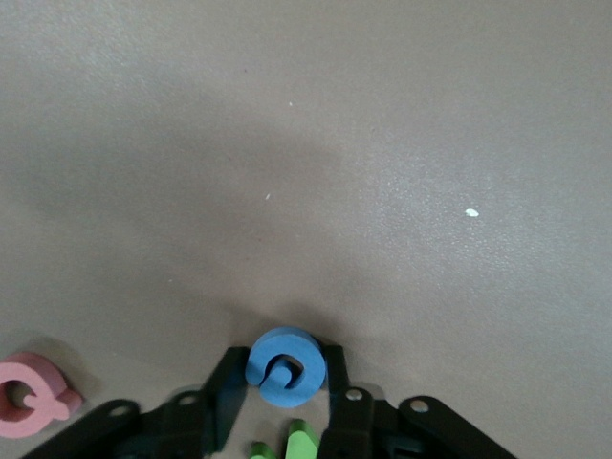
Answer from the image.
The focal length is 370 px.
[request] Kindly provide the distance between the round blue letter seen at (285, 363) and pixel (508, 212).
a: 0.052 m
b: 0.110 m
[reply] b
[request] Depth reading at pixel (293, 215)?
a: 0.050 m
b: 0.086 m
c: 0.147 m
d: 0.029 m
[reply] c
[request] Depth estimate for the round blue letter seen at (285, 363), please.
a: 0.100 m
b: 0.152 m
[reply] b
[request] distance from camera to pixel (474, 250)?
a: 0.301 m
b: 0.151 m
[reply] b
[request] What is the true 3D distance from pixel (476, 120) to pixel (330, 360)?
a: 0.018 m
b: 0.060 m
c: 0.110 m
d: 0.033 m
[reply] c
